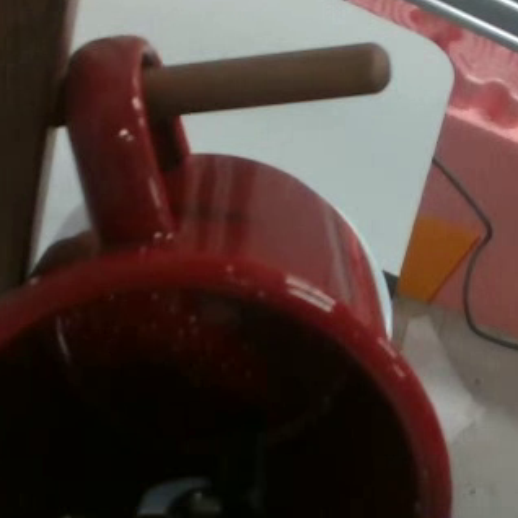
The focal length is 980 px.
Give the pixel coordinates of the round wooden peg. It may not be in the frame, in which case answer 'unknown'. [271, 80]
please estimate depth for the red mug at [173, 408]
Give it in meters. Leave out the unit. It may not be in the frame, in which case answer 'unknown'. 0.263
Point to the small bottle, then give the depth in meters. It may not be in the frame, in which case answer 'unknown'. unknown
